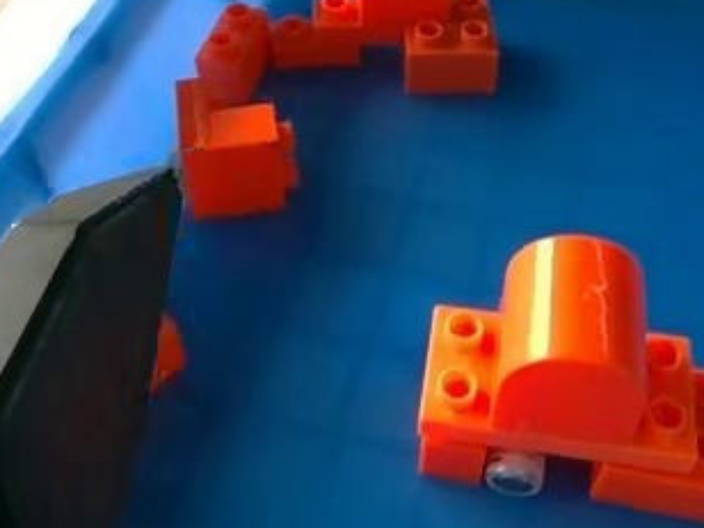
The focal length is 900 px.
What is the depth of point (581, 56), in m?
0.314
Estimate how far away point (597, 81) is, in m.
0.306
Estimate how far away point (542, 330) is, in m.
0.176
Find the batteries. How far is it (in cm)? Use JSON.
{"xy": [520, 469], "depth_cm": 20.4}
